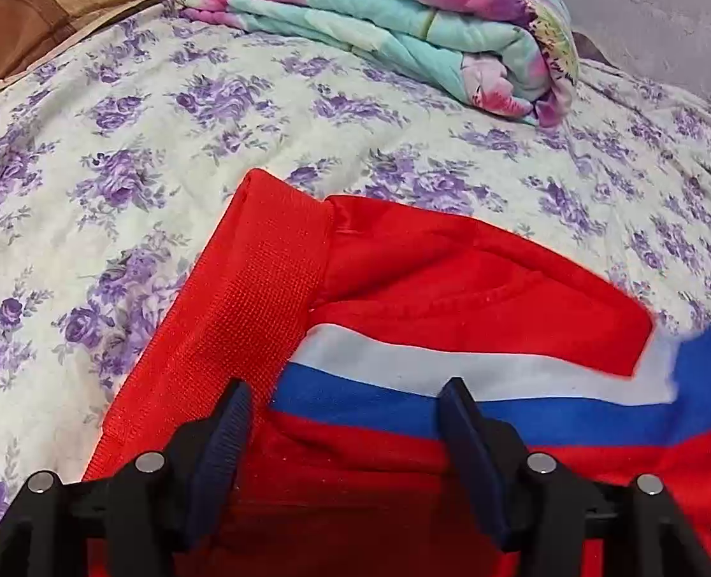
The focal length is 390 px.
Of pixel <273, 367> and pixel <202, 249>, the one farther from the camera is pixel <202, 249>.
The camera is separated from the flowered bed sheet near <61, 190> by 15.0 cm.
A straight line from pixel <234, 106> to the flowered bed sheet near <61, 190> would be 11.7 cm long.
